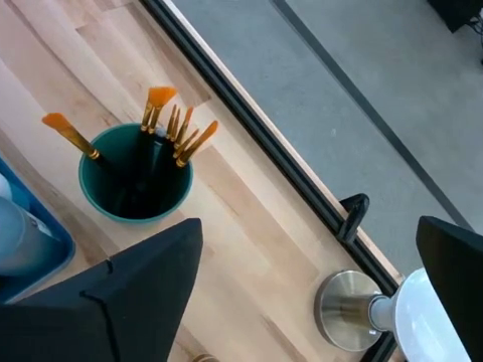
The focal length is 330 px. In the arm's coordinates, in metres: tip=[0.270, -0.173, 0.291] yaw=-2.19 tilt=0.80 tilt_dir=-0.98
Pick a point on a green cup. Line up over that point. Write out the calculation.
Green cup: pixel (115, 142)
Going straight down, the gripper lands at: (204, 285)
Gap right in the image ≈ -0.100 m
Gap up in the image ≈ 0.107 m
Image right, in the arm's axes = (cos(yaw), sin(yaw)) = (cos(-2.19), sin(-2.19)) = (-0.580, -0.814)
Image up, in the arm's axes = (-sin(yaw), cos(yaw)) = (0.814, -0.580)
Move = gap right × image right + gap up × image up = -0.100 × (-0.580, -0.814) + 0.107 × (0.814, -0.580) = (0.145, 0.019) m
New position = tip + move = (0.270, -0.173) + (0.145, 0.019) = (0.415, -0.154) m
Distance to move = √(0.145² + 0.019²) = 0.146 m
Already lined up (within 0.02 m)? 0.146 ≥ 0.02, so no
